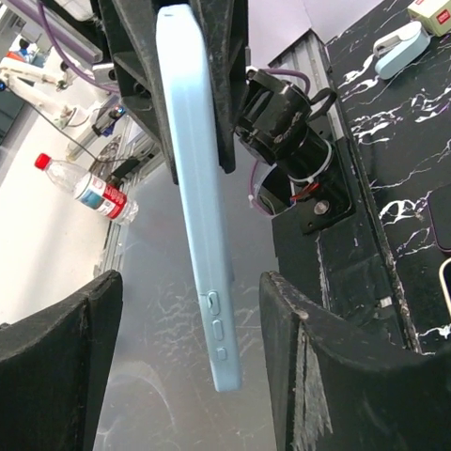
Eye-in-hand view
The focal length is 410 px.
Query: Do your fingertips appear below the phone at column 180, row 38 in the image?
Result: yes
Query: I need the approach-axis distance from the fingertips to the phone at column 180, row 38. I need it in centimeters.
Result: roughly 1.9 centimeters
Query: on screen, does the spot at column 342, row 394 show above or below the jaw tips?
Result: below
